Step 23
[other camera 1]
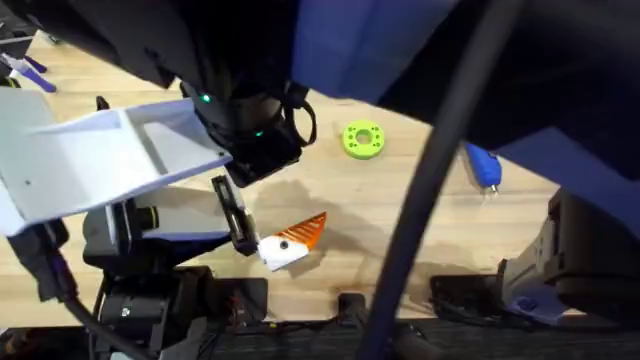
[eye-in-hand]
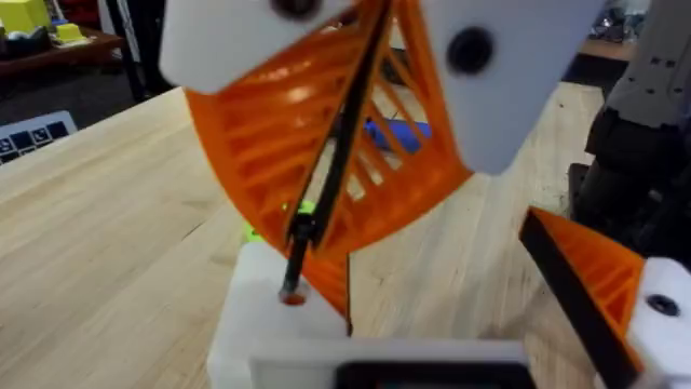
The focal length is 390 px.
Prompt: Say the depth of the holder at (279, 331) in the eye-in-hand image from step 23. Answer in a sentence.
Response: It's 4.8 in away.

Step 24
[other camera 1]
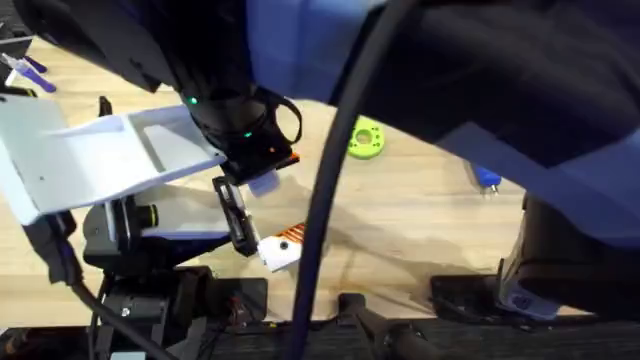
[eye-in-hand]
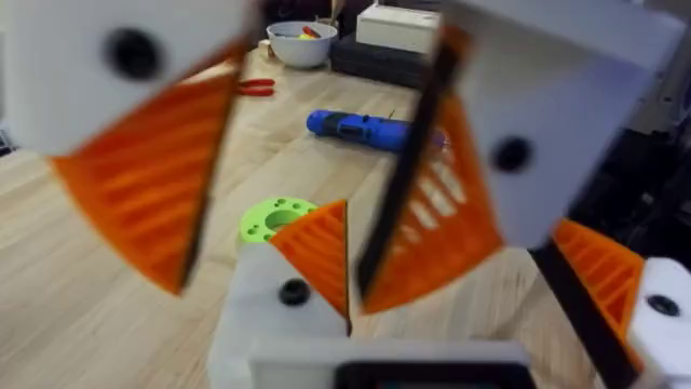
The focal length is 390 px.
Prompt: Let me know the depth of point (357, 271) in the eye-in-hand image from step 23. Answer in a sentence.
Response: Its depth is about 15.2 in.

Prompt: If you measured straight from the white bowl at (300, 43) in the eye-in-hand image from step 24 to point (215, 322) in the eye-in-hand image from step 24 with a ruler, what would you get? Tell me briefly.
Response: roughly 24.8 in

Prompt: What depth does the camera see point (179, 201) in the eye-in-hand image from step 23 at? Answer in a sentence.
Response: It's about 18.5 in away.

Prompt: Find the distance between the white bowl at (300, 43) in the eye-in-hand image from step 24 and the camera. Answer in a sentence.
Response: I'd say 31.5 in.

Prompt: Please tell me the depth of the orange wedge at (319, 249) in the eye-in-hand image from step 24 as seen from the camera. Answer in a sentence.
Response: It's about 7.2 in away.

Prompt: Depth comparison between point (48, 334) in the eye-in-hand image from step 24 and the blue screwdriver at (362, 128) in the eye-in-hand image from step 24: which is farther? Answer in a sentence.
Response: My answer is the blue screwdriver at (362, 128) in the eye-in-hand image from step 24.

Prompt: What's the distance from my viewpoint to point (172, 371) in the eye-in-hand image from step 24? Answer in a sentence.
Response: I'd say 11.6 in.

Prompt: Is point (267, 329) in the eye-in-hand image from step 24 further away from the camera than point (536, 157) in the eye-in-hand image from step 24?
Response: Yes.

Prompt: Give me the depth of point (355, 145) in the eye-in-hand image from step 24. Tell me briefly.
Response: About 23.3 in.

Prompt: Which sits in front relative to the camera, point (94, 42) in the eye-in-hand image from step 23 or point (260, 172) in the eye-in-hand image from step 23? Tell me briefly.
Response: Should be point (260, 172) in the eye-in-hand image from step 23.

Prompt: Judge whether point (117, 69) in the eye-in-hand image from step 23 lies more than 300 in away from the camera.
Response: No.

